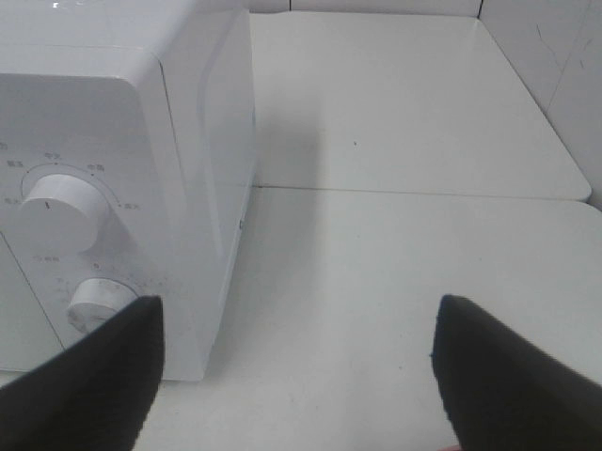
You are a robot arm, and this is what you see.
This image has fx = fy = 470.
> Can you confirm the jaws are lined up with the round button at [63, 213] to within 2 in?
no
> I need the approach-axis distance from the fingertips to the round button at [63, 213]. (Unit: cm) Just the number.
10.6
